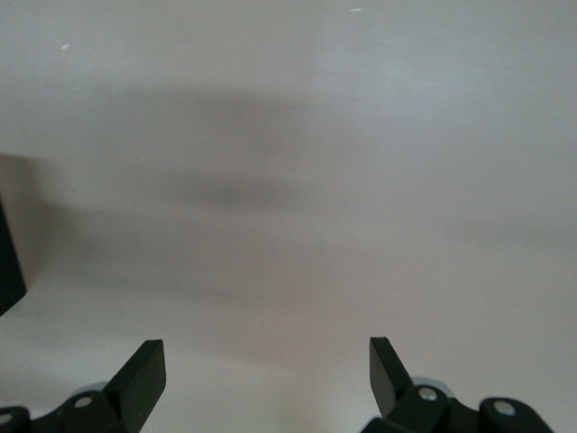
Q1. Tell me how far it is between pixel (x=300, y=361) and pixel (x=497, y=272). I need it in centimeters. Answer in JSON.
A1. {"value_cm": 30.4}

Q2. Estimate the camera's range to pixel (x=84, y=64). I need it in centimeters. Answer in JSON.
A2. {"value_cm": 40.8}

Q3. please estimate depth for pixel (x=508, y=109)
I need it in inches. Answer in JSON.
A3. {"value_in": 15.2}

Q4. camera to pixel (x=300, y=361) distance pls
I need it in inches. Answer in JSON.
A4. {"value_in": 20.9}

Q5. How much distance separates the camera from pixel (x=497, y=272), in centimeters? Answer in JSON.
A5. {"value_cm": 45.3}

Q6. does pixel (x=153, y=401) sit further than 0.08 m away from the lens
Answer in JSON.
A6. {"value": true}

